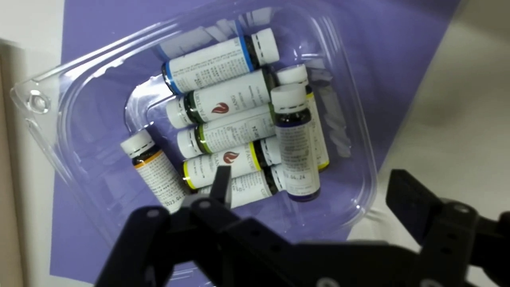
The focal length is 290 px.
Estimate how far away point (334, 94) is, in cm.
22.2
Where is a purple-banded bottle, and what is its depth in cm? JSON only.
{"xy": [297, 152], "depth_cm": 18.8}
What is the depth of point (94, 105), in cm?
22.8
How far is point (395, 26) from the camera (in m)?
0.206
